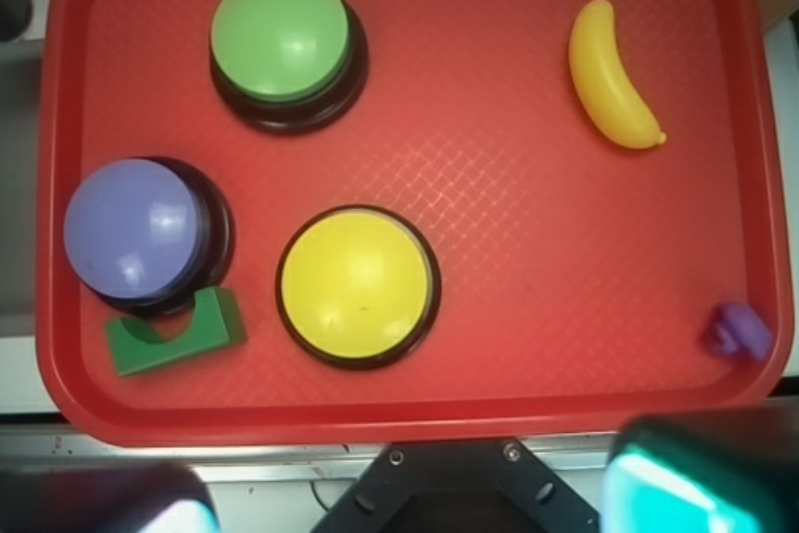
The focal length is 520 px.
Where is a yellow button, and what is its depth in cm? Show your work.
Pixel: (353, 287)
Edge pixels: (277, 287), (437, 287)
Size in pixels = 437 − 277 = 160 px
Real size ≈ 7.7 cm
Distance from the camera = focal length × real size ÷ size in pixels = 520 × 7.7 ÷ 160 = 25.0 cm
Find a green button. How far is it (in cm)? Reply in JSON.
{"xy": [282, 37], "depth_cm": 25.2}
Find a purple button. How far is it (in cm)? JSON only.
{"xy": [133, 231], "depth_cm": 24.7}
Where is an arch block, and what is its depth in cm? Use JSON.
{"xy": [173, 336], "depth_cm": 27.5}
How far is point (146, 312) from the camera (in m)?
0.266
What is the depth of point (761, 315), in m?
0.284
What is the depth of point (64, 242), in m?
0.273
